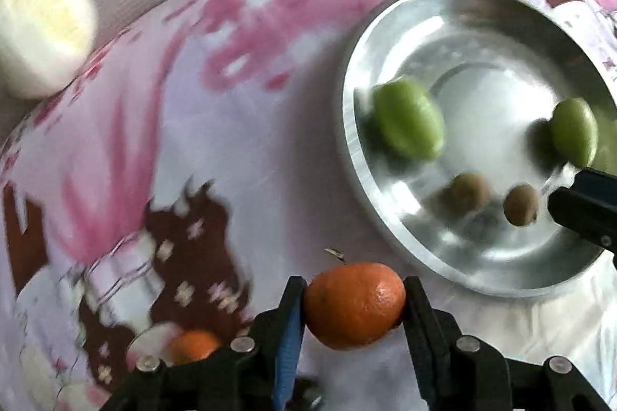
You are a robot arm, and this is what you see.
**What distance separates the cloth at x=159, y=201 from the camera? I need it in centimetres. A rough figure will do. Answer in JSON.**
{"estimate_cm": 19}

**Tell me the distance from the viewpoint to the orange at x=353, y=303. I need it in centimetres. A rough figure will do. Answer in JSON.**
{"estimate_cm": 10}

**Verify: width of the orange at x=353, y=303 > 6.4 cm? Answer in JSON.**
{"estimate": false}

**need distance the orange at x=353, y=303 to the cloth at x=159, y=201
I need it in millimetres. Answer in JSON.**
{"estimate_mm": 161}

